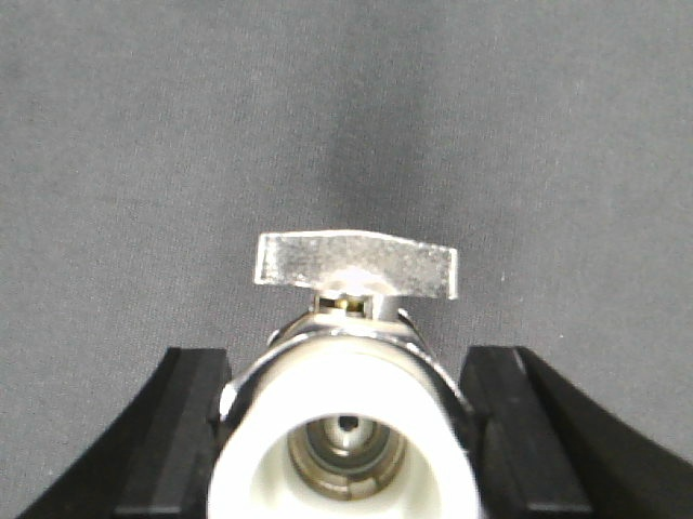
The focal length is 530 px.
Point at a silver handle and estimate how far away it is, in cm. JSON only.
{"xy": [356, 265], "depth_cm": 11.6}
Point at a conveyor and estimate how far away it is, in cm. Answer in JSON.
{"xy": [347, 108], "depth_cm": 34.0}
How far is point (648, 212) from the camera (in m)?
0.329
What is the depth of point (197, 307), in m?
0.322
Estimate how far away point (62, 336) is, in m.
0.317
